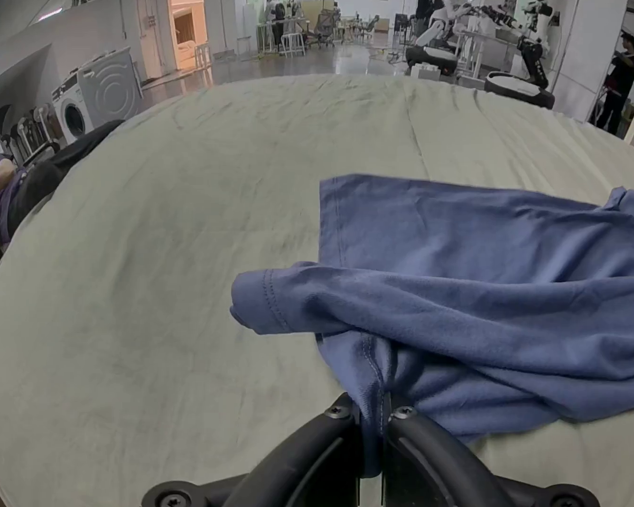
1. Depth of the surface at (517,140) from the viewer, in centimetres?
Estimated at 40.5 centimetres.
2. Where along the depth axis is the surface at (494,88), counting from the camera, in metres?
It's 1.953 metres away.
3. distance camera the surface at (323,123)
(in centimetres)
Roughly 44.3 centimetres.
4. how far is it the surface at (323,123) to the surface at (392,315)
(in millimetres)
It comes to 405 millimetres.
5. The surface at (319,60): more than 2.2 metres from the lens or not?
Yes
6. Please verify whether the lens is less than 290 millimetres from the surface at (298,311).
Yes
